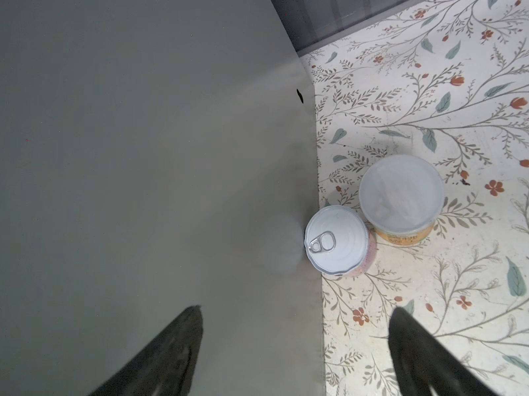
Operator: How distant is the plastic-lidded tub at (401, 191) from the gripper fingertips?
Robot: Estimated at 16.7cm.
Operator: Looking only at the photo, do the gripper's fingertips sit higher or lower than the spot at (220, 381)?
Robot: The gripper's fingertips are higher in the photo.
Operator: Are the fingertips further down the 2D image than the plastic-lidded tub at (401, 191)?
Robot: Yes.
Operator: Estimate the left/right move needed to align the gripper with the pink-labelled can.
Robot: My estimate is 4.9cm right.
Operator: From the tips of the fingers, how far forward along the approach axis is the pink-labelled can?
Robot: 14.1cm ahead.
